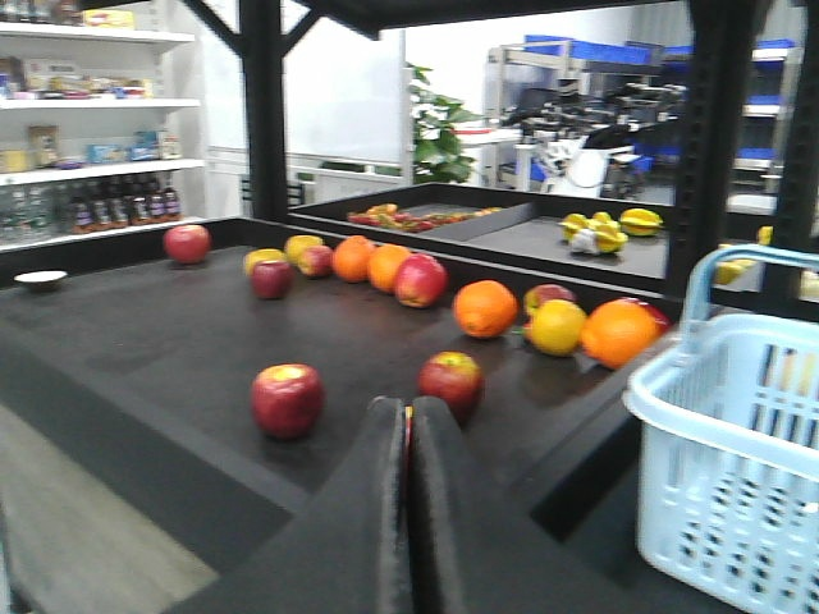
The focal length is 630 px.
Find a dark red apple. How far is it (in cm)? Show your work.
Pixel: (186, 242)
Edges: (186, 224), (186, 264)
Span in pixels = 264 - 224 = 40 px
Physical span: about 9.1 cm
Distance from the camera = focal length * physical span / span in pixels = 630 * 9.1 / 40 = 143.3 cm
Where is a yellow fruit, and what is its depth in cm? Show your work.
Pixel: (558, 319)
Edges: (549, 353), (563, 300)
Span in pixels = sqrt((563 - 549)^2 + (353 - 300)^2) = 55 px
Physical span: about 8.0 cm
Distance from the camera = focal length * physical span / span in pixels = 630 * 8.0 / 55 = 91.6 cm
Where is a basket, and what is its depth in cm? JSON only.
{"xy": [726, 403], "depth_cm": 65.5}
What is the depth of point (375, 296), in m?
1.23
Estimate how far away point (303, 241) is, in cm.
139.6
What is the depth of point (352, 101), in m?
2.30
